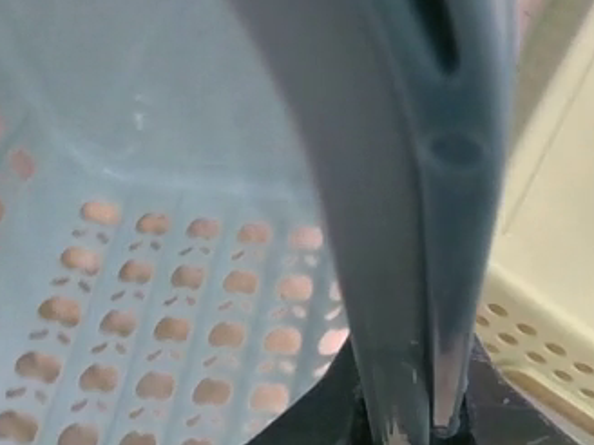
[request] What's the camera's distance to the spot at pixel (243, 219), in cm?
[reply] Roughly 29.7 cm.
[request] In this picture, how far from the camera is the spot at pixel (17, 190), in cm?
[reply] Roughly 28.7 cm.
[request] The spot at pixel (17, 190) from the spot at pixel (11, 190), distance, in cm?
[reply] Roughly 0.2 cm.
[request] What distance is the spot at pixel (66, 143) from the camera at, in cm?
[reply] Roughly 29.7 cm.
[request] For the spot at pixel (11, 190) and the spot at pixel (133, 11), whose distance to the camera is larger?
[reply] The spot at pixel (11, 190).
